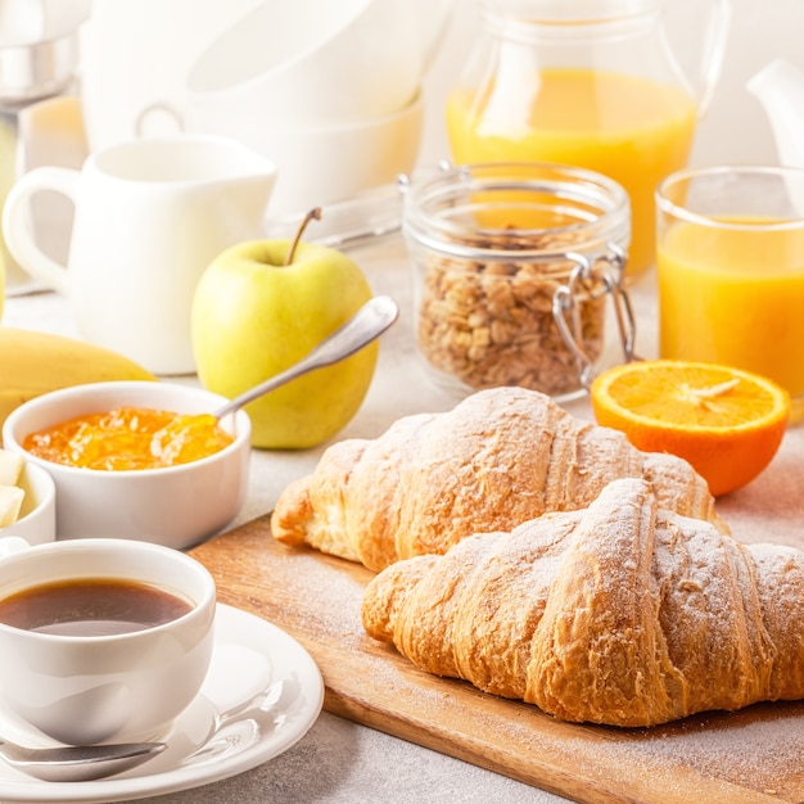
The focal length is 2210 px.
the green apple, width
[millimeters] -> 72 millimeters
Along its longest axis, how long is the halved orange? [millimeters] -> 73 millimeters
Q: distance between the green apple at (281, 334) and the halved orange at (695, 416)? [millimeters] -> 163 millimeters
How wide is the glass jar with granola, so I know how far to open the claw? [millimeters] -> 90 millimeters
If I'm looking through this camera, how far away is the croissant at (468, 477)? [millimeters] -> 745 millimeters
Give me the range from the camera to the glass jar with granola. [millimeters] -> 891 millimeters
